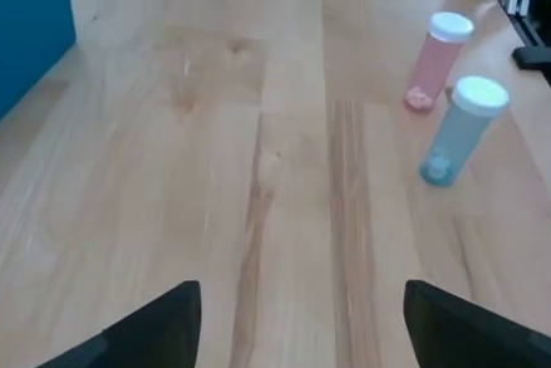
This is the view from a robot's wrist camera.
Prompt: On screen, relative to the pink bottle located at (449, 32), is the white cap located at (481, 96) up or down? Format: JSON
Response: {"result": "down"}

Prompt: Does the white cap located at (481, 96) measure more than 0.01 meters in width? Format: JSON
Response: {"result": true}

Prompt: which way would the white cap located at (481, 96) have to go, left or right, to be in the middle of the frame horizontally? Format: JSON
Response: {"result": "left"}

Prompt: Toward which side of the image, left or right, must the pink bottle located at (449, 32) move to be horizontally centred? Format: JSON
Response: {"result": "left"}

